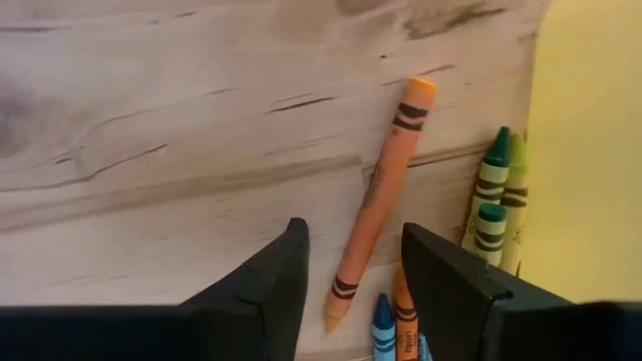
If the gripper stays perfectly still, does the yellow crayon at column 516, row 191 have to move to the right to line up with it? no
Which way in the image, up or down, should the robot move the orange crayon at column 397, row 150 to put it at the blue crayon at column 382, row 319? down
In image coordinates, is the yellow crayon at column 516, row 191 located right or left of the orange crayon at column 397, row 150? right
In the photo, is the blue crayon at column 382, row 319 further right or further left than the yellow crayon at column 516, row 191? left
